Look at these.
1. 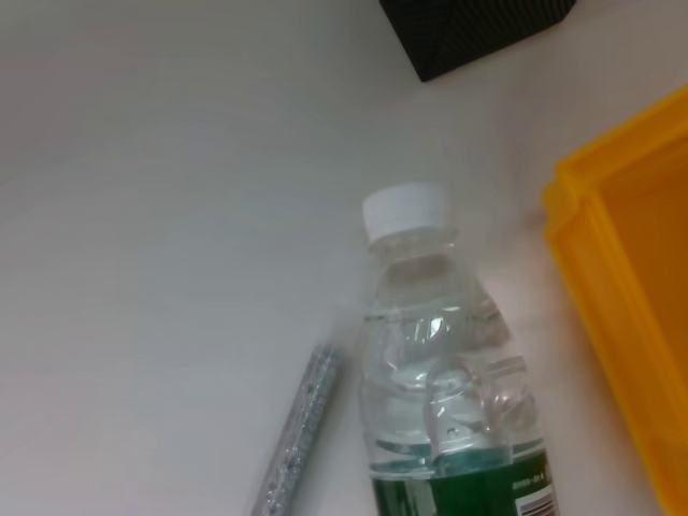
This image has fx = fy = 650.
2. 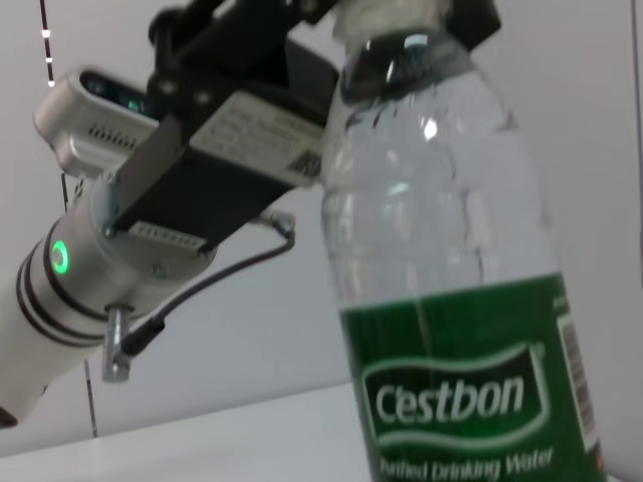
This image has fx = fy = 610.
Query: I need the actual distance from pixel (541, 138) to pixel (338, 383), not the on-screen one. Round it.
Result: Approximately 43 centimeters.
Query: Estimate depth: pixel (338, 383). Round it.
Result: Approximately 83 centimeters.
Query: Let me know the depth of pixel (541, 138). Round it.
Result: Approximately 57 centimeters.
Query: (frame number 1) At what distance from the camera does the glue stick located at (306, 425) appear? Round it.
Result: Approximately 24 centimeters.
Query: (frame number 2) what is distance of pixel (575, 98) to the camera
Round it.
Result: Approximately 53 centimeters.
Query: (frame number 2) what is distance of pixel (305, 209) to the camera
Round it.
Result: Approximately 82 centimeters.
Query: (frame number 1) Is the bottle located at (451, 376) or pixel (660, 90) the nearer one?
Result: The bottle located at (451, 376).
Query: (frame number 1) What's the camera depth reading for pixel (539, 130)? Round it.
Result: Approximately 28 centimeters.
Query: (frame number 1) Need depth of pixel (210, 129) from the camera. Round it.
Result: Approximately 27 centimeters.
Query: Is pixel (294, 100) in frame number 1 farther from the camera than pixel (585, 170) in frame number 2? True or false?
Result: False.
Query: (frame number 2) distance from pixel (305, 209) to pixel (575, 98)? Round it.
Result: Approximately 38 centimeters.
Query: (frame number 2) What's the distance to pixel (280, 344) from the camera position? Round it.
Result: Approximately 82 centimeters.
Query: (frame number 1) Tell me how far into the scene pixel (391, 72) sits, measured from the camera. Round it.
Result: Approximately 28 centimeters.
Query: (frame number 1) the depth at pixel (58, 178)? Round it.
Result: Approximately 26 centimeters.
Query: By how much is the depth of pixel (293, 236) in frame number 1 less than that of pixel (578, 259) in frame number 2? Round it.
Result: 29 centimeters.
